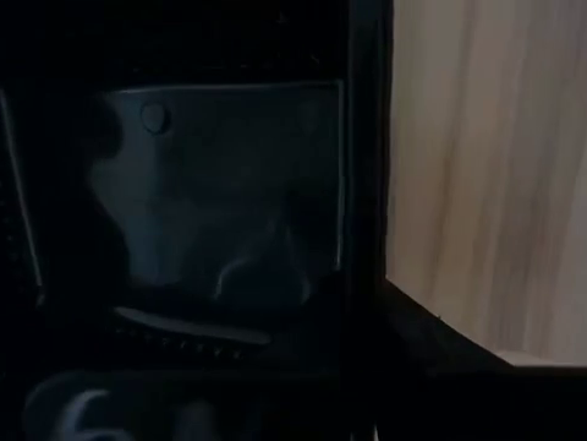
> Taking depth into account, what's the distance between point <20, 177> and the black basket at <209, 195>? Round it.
About 11cm.
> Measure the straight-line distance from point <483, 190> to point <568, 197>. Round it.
About 3cm.
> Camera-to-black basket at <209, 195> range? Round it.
About 20cm.
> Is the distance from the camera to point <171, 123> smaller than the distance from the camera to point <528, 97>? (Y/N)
N.
